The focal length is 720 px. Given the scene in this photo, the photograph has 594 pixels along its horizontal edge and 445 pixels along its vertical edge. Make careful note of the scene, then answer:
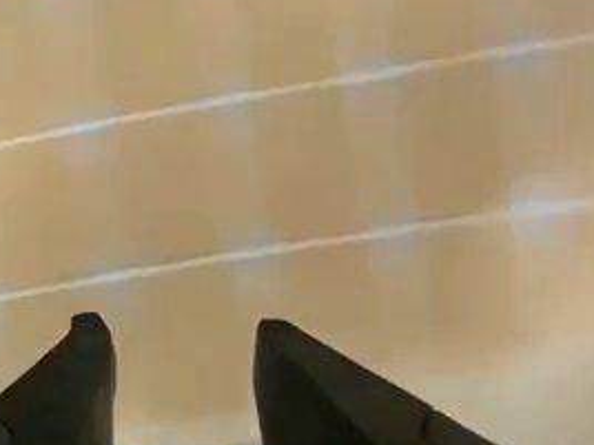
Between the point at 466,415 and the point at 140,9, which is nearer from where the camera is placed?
the point at 140,9

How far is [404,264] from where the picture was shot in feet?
0.61

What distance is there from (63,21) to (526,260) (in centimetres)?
12.5

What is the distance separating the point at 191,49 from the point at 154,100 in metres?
0.01

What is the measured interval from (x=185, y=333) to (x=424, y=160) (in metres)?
0.07

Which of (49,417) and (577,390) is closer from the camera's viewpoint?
(49,417)

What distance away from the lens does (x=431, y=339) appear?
0.19 meters

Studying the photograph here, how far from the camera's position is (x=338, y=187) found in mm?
179

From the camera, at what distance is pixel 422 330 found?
0.19 m

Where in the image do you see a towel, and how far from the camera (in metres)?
[322, 122], 0.174 metres

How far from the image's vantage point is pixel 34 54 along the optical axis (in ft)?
0.52

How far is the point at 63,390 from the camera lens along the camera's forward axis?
7.5 centimetres

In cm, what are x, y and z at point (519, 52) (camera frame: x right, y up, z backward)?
(4.8, 3.8, -17.6)

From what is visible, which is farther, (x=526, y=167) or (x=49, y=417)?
(x=526, y=167)

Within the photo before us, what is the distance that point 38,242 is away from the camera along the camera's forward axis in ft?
0.56

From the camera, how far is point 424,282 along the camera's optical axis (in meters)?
0.19

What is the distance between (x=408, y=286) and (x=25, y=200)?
9.7 centimetres

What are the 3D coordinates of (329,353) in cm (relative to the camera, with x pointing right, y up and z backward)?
(0.4, -1.7, -9.6)
